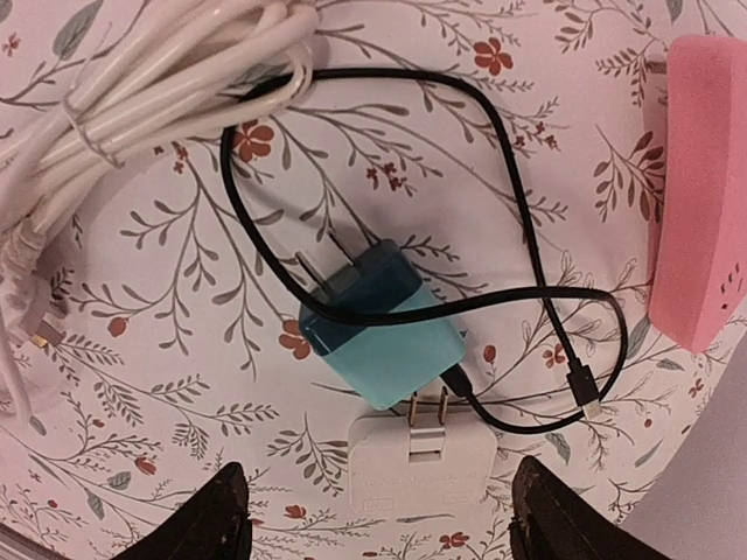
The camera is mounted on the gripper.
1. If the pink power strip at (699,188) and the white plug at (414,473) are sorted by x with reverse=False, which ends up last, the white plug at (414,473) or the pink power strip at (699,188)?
the pink power strip
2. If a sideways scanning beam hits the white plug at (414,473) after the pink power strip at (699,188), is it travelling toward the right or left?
left
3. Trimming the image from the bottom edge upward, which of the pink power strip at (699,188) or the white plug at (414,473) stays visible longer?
the pink power strip
